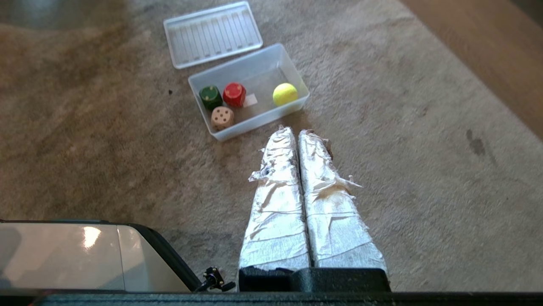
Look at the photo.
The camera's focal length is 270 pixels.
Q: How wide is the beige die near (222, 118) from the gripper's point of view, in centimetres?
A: 5.7 cm
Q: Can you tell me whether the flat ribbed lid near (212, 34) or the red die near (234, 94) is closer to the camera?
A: the red die
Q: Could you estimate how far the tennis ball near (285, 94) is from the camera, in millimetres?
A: 708 mm
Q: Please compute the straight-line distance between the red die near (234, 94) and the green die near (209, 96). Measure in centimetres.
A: 6.5 cm
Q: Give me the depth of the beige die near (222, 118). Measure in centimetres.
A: 68.9 cm
